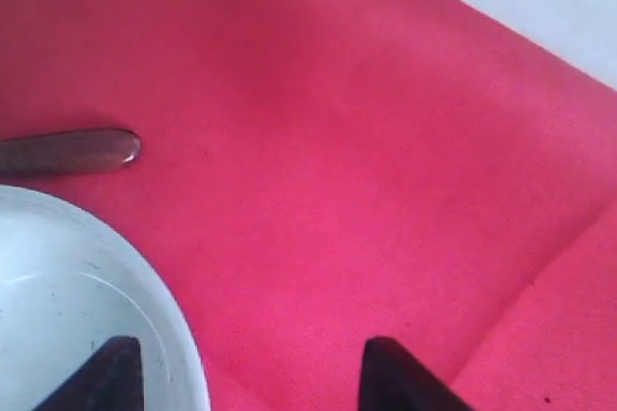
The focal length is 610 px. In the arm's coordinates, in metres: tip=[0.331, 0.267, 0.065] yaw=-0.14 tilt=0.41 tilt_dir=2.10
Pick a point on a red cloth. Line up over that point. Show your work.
Red cloth: pixel (370, 163)
Going straight down, the gripper lands at: (312, 308)
Error right in the picture ≈ 0.016 m
Error up in the picture ≈ 0.048 m
Picture right, in the arm's axes = (cos(yaw), sin(yaw)) = (cos(-0.14), sin(-0.14)) = (0.990, -0.140)
Picture up, in the arm's axes = (-sin(yaw), cos(yaw)) = (0.140, 0.990)
Move = error right × picture right + error up × picture up = 0.016 × (0.990, -0.140) + 0.048 × (0.140, 0.990) = (0.023, 0.045) m
New position = tip + move = (0.331, 0.267) + (0.023, 0.045) = (0.354, 0.312) m
Distance to move = √(0.023² + 0.045²) = 0.051 m
Lined up before moving (within 0.02 m)? 0.051 ≥ 0.02, so no
